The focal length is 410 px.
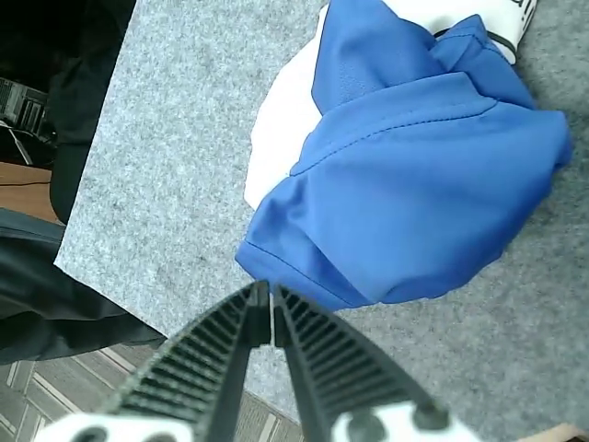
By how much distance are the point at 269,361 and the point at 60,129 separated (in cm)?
67.7

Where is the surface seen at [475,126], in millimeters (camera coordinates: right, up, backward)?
(81, 42, -185)

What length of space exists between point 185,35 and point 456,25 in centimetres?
23.2

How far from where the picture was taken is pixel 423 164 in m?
0.173

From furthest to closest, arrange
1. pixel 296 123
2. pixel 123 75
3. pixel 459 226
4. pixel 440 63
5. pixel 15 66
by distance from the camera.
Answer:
pixel 15 66
pixel 123 75
pixel 296 123
pixel 440 63
pixel 459 226

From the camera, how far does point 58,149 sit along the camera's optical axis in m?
0.801

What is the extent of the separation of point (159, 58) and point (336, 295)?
0.266 m

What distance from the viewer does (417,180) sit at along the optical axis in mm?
176

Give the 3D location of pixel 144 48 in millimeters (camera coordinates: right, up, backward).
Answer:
(-134, 156, -376)

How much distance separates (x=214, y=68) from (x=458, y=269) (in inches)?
10.28

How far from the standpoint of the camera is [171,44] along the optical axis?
364mm

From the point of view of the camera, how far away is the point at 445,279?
0.181 m

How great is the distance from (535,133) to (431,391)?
186 millimetres

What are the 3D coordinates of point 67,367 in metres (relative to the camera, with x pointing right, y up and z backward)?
(-0.704, -0.457, -1.305)

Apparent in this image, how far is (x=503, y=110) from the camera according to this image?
0.651 feet

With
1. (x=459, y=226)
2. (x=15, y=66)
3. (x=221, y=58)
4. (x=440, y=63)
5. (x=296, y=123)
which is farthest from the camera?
(x=15, y=66)

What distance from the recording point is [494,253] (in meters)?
0.182

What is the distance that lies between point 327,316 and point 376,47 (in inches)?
5.65

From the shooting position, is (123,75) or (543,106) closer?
(543,106)

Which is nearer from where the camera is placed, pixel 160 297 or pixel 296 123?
pixel 296 123

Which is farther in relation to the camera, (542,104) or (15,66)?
(15,66)

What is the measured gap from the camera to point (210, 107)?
1.136 ft

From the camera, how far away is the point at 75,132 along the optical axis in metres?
0.754
